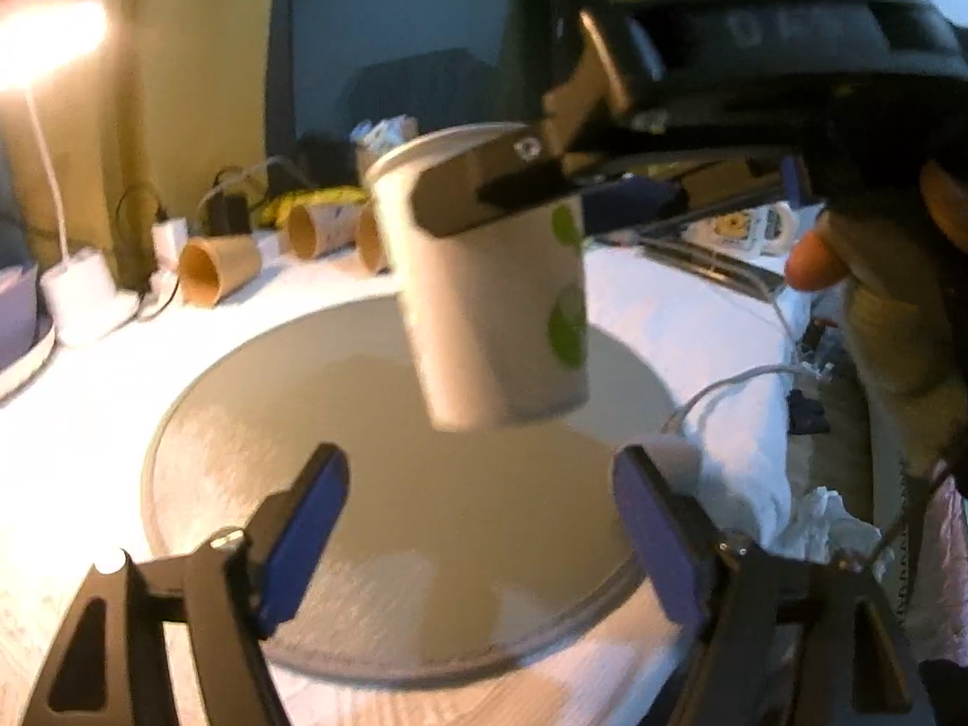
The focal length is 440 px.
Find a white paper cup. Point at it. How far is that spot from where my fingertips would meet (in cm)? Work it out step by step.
Where the fingertips would meet: at (476, 453), depth ≈ 13.1 cm
White paper cup: at (493, 305), depth ≈ 10.7 cm
Ahead = object depth - fingertip depth = 10.7 - 13.1 = -2.4 cm
Right of the fingertips ≈ 0.4 cm
Down from the fingertips ≈ -4.3 cm
Total distance = √(ahead² + right² + down²) = √((-2.4)² + 0.4² + (-4.3)²) = 4.9 cm
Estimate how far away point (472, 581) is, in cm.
14.6
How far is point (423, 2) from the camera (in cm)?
71.4
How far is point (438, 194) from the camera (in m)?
0.10
